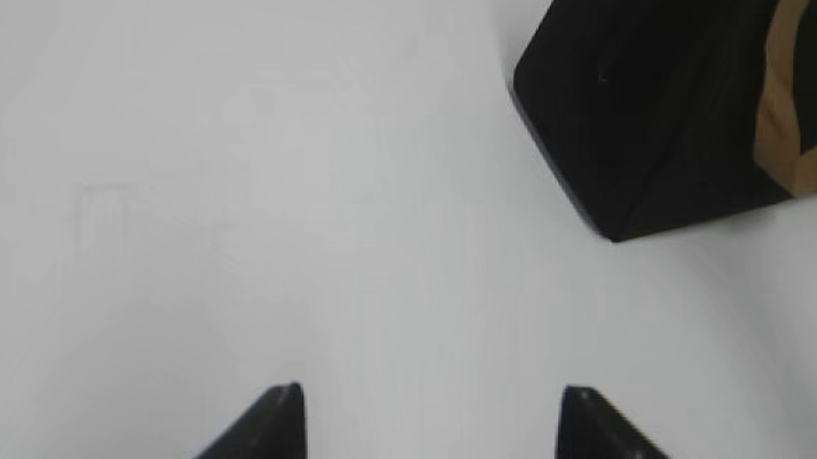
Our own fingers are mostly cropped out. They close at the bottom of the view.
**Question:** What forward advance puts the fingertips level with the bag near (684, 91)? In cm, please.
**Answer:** 22.2

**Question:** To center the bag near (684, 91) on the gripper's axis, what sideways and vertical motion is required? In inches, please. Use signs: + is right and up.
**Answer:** [4.6, 1.2]

